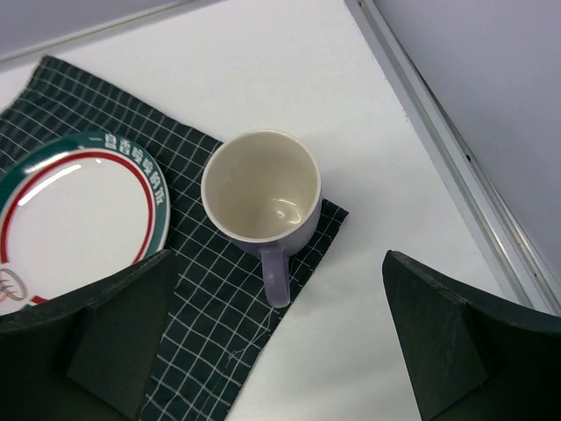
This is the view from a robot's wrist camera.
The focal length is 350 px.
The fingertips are 6 inches off the tabletop.
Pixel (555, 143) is 2 inches above the tabletop.
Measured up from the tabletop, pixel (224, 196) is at 3 inches.
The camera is 12 inches above the tabletop.
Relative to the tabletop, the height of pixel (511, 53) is 3 inches.
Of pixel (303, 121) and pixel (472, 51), pixel (303, 121) is lower.
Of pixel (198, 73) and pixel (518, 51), pixel (518, 51) is higher.
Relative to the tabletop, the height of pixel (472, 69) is 1 inch.
